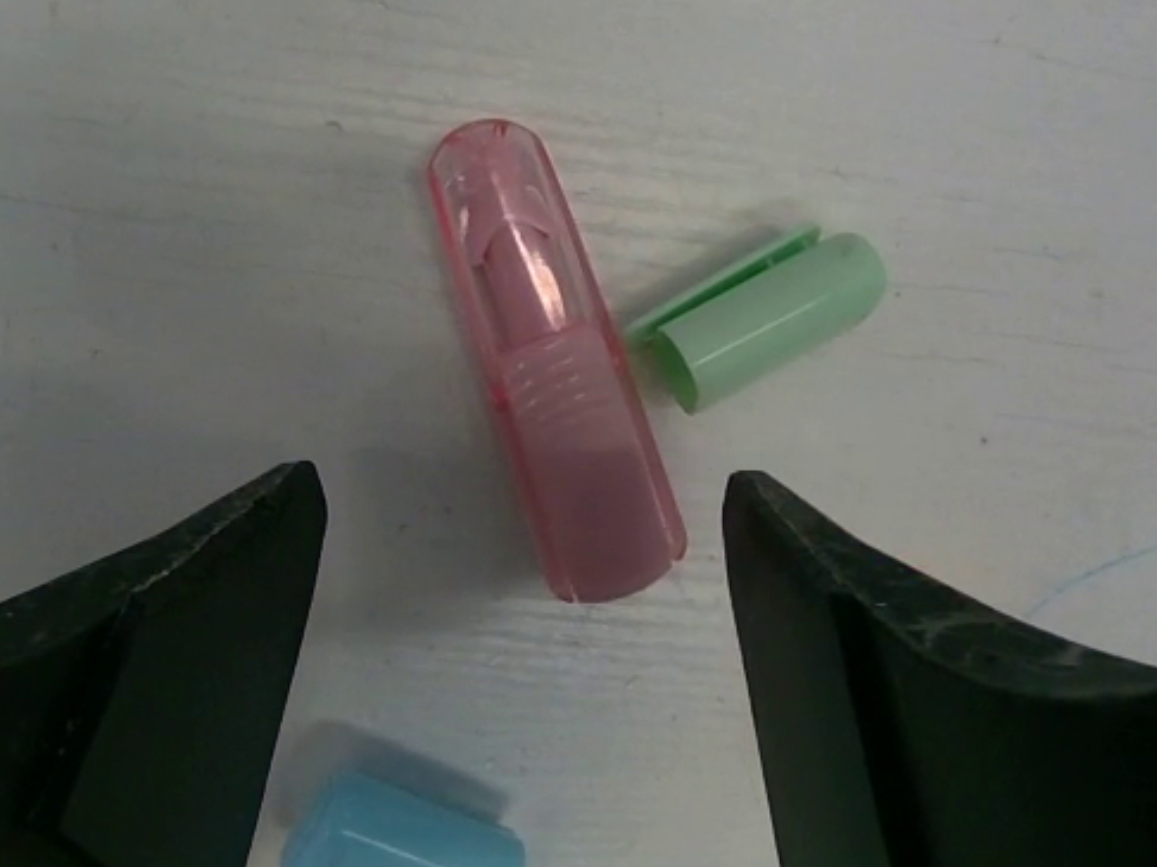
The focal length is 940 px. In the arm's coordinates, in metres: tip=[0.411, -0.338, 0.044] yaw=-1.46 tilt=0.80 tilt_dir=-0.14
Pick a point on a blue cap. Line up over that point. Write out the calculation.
Blue cap: at (400, 853)
Going straight down, the gripper lands at: (502, 471)
Error right in the image ≈ -0.019 m
Error up in the image ≈ -0.065 m
Image right, in the arm's axes = (cos(yaw), sin(yaw)) = (cos(-1.46), sin(-1.46)) = (0.111, -0.994)
Image up, in the arm's axes = (-sin(yaw), cos(yaw)) = (0.994, 0.111)
Move = error right · image right + error up · image up = -0.019 · (0.111, -0.994) + (-0.065) · (0.994, 0.111) = (-0.067, 0.012) m
Goal = tip + move = (0.411, -0.338) + (-0.067, 0.012) = (0.344, -0.326) m
Distance to move = √((-0.067)² + 0.012²) = 0.068 m
Lined up before moving (within 0.02 m)? 0.068 ≥ 0.02, so no
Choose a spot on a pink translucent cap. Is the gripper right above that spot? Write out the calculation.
Pink translucent cap: at (552, 388)
Going straight down, the gripper lands at: (502, 471)
Error right in the image ≈ 0.007 m
Error up in the image ≈ 0.015 m
Image right, in the arm's axes = (cos(yaw), sin(yaw)) = (cos(-1.46), sin(-1.46)) = (0.111, -0.994)
Image up, in the arm's axes = (-sin(yaw), cos(yaw)) = (0.994, 0.111)
Move = error right · image right + error up · image up = 0.007 · (0.111, -0.994) + 0.015 · (0.994, 0.111) = (0.016, -0.005) m
Goal = tip + move = (0.411, -0.338) + (0.016, -0.005) = (0.427, -0.343) m
Distance to move = √(0.016² + (-0.005)²) = 0.017 m
Lined up (within 0.02 m)? 0.017 < 0.02, so yes
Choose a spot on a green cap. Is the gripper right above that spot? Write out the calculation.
Green cap: at (766, 314)
Going straight down, the gripper lands at: (502, 471)
Error right in the image ≈ 0.041 m
Error up in the image ≈ 0.028 m
Image right, in the arm's axes = (cos(yaw), sin(yaw)) = (cos(-1.46), sin(-1.46)) = (0.111, -0.994)
Image up, in the arm's axes = (-sin(yaw), cos(yaw)) = (0.994, 0.111)
Move = error right · image right + error up · image up = 0.041 · (0.111, -0.994) + 0.028 · (0.994, 0.111) = (0.032, -0.038) m
Goal = tip + move = (0.411, -0.338) + (0.032, -0.038) = (0.443, -0.376) m
Distance to move = √(0.032² + (-0.038)²) = 0.050 m
Lined up (within 0.02 m)? 0.050 ≥ 0.02, so no
